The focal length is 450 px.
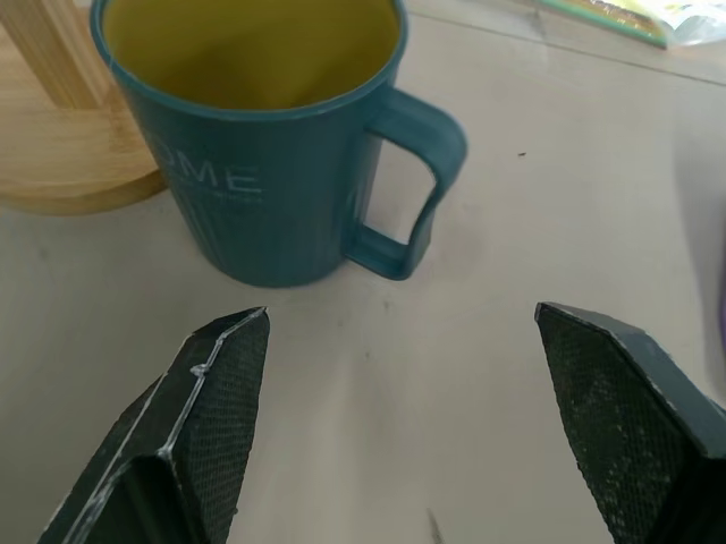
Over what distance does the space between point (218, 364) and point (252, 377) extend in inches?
0.66

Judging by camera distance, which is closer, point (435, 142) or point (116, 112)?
point (435, 142)

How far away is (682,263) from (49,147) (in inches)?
11.15

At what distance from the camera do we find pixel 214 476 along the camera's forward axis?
0.07 meters

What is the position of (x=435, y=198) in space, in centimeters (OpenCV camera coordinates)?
(2.4, -2.2, 13.9)

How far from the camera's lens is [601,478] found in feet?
0.24

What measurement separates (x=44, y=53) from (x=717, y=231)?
31.4cm

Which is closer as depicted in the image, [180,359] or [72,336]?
[180,359]

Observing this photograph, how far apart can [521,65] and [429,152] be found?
0.586ft

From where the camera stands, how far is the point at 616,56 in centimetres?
27.8

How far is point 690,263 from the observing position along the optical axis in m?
0.21

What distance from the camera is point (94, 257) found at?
17.5 cm

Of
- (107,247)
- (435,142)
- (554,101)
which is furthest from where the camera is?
(554,101)

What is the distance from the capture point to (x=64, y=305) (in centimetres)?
16.4

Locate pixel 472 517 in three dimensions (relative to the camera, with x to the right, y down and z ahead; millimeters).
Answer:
(37, 80, 143)

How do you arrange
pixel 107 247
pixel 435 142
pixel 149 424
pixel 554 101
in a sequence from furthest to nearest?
1. pixel 554 101
2. pixel 107 247
3. pixel 435 142
4. pixel 149 424

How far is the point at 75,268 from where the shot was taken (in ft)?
0.56

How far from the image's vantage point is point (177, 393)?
0.214 ft

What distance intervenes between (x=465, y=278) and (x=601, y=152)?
0.12 m

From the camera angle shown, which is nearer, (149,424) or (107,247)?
(149,424)

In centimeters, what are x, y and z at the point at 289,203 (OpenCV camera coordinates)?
(-1.9, -1.9, 12.7)

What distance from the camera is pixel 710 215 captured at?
0.22 m

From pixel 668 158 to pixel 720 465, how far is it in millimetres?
236
